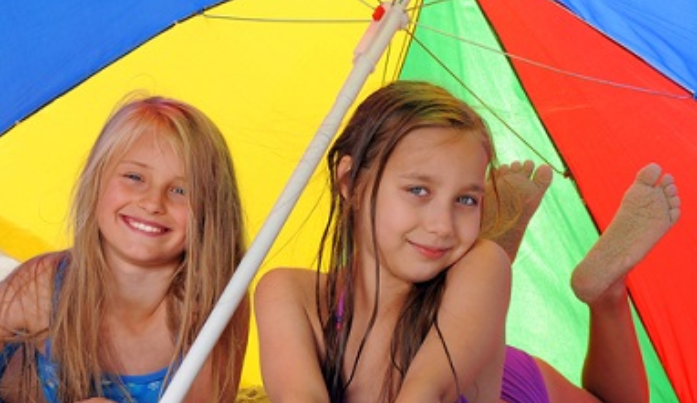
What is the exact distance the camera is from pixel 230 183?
3368 millimetres

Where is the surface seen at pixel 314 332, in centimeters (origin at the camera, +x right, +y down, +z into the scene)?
(-7, 28, 303)

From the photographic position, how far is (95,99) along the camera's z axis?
372 cm

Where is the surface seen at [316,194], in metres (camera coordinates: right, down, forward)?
(-0.09, -0.02, 3.92)

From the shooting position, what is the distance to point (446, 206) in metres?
2.98

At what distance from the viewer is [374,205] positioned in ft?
10.0

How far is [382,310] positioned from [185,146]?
0.63 meters

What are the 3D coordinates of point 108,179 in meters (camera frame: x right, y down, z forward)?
(-0.57, -0.05, 3.36)

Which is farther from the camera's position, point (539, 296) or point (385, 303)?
point (539, 296)

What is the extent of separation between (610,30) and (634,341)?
0.92 meters

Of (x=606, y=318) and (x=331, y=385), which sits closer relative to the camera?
(x=331, y=385)

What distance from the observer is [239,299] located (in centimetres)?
294

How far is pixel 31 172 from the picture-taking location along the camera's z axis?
12.7 ft

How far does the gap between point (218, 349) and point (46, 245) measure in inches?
35.7

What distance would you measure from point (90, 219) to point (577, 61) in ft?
4.07

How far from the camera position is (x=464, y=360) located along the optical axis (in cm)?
293

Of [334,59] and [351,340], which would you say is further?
[334,59]

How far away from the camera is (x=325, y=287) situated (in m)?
3.11

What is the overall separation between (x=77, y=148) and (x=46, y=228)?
0.32 metres

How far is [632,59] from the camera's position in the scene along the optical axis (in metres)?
3.26

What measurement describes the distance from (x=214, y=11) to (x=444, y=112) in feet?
2.70
